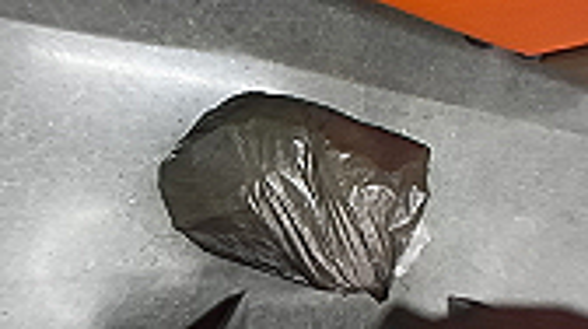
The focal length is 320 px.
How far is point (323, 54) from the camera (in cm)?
63.0
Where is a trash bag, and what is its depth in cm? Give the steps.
Position in the image: (288, 194)
Edges: (178, 149), (417, 229)
Apparent size = √((417 - 178)² + (229 - 149)²) = 252 px
True size ≈ 29.3 cm
Depth = focal length × true size / apparent size = 320 × 29.3 / 252 = 37.2 cm
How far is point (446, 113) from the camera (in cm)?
78.8
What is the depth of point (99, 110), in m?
0.48
